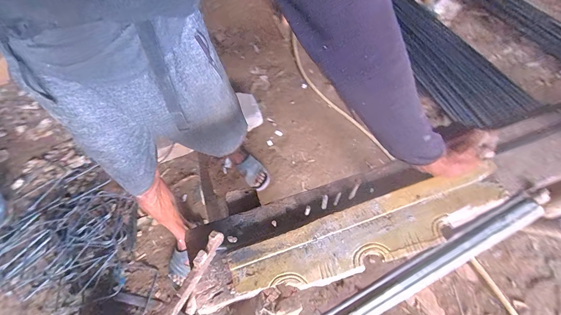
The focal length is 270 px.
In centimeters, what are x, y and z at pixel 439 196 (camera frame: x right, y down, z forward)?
(24.5, 6.0, 41.7)

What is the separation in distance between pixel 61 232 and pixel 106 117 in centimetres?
94.8

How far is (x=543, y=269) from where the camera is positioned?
1.081 metres

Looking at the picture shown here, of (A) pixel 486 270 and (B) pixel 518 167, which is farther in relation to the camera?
(A) pixel 486 270

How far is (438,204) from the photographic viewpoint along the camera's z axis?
408mm

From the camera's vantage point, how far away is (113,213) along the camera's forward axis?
50.05 inches

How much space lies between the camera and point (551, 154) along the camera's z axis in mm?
488

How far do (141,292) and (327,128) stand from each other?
46.16 inches

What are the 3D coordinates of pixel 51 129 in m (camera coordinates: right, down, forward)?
(-1.410, -0.175, 1.666)

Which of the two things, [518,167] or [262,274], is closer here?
[262,274]

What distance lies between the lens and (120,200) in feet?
4.300

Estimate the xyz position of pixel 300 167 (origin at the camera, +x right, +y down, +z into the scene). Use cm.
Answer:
(10.1, 5.2, 136.6)

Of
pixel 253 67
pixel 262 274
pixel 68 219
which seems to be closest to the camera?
pixel 262 274

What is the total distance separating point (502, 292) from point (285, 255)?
1.137m

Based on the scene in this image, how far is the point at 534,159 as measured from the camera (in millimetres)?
488

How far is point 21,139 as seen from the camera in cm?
166.3

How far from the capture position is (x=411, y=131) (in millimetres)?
382

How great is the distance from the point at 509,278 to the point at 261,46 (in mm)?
1885

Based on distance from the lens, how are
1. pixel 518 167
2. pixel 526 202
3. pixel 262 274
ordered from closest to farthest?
pixel 262 274
pixel 526 202
pixel 518 167

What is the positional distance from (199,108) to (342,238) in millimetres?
442

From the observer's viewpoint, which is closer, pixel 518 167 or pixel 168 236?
pixel 518 167

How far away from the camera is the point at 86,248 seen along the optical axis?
3.837ft

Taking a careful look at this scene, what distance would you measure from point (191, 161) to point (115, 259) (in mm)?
543
